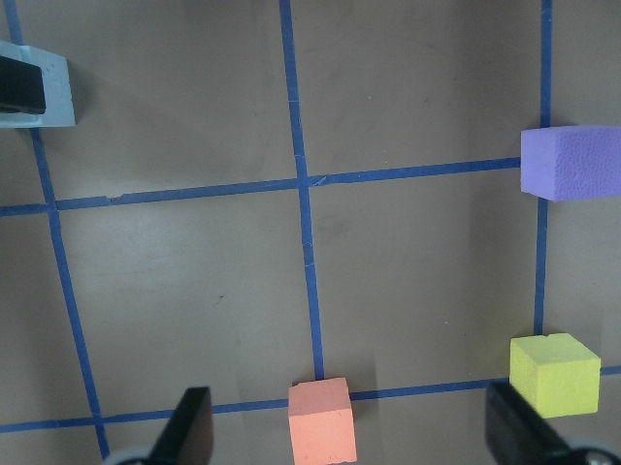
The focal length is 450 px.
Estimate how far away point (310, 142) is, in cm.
42.7
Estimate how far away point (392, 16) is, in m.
0.40
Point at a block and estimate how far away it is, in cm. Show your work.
Position in the image: (555, 370)
Endpoints: (555, 334), (555, 416)
Size in the image = 416 − 334 = 82 px
Physical size ≈ 8.1 cm
Distance = focal length × physical size ÷ size in the image = 450 × 8.1 ÷ 82 = 44.5 cm
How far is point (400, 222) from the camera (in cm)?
44.7
